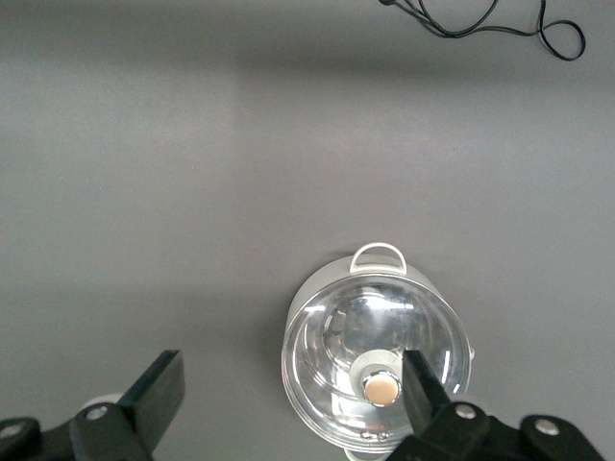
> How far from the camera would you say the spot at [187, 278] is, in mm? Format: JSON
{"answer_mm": 600}
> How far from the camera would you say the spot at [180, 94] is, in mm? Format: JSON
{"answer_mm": 567}
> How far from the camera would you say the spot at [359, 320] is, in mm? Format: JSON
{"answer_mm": 575}
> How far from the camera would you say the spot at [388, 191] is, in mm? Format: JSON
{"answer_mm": 576}
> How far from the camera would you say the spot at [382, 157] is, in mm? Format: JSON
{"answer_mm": 570}
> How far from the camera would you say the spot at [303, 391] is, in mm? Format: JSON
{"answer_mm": 471}
